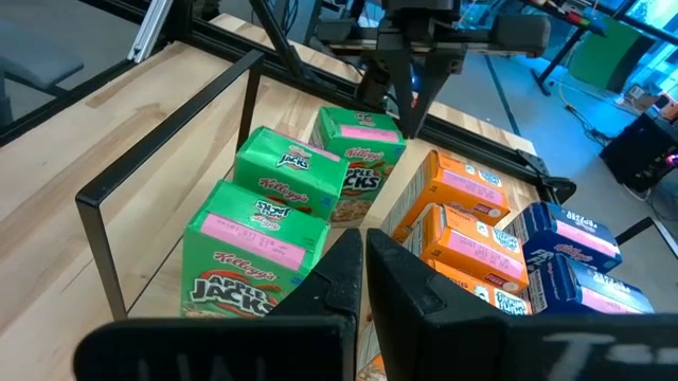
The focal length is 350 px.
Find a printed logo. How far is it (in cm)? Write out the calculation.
Pixel: (292, 159)
Opposite edges: (282, 155), (308, 159)
Size in pixels = √((308 - 282)² + (159 - 155)²) = 26 px
True size ≈ 1.8 cm
Depth = focal length · true size / size in pixels = 350 · 1.8 / 26 = 24.2 cm
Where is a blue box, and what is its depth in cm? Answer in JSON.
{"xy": [552, 229], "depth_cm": 28.1}
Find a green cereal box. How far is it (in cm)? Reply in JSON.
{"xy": [358, 135], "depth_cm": 28.4}
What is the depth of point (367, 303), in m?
0.317
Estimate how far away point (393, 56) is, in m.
0.287
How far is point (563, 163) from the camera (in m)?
2.932
